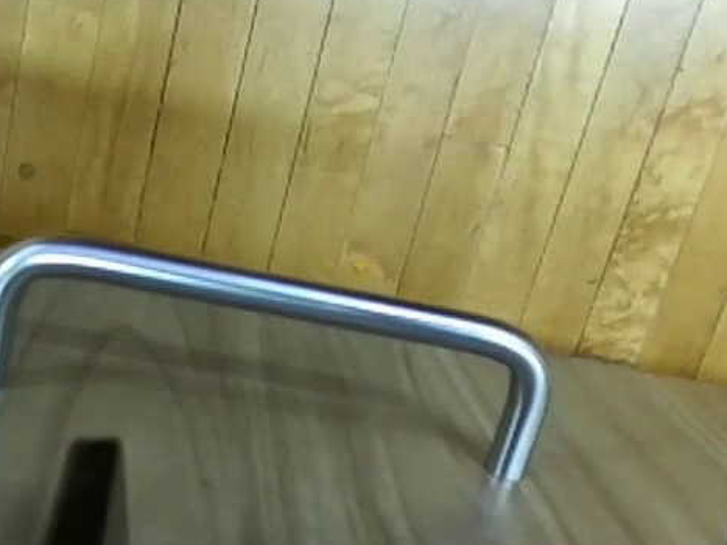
Give me the range from the camera to pixel [505, 161].
A: 465 mm B: 987 mm C: 219 mm

B

Which of pixel [131, 3] and pixel [716, 243] is the camera farther from?
A: pixel [131, 3] B: pixel [716, 243]

B

depth of pixel [556, 167]
A: 997 mm B: 422 mm C: 1531 mm D: 649 mm

A

how far away is pixel [341, 249] from the camera in this shot
A: 987 mm B: 1510 mm

A

depth from camera for pixel [120, 131]
A: 922 mm B: 1755 mm

A

In this picture, how far from the camera is pixel [458, 232]?
A: 667 mm B: 1499 mm C: 1000 mm D: 2248 mm

C

Tell me how far it is between pixel [505, 161] and pixel [120, 131].
A: 322 mm B: 897 mm C: 538 mm

A

